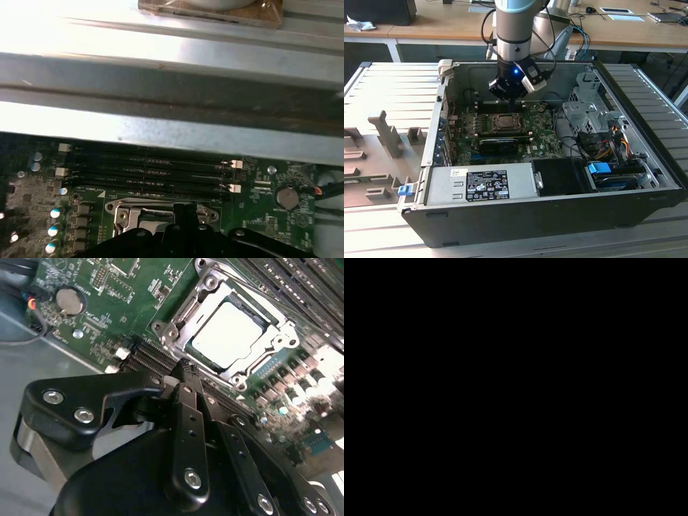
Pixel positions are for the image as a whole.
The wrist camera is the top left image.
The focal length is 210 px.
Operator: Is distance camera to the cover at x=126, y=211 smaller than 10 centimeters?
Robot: nope
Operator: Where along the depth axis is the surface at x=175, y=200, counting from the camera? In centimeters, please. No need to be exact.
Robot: 19 centimeters
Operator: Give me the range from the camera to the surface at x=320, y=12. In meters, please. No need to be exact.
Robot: 0.24 meters
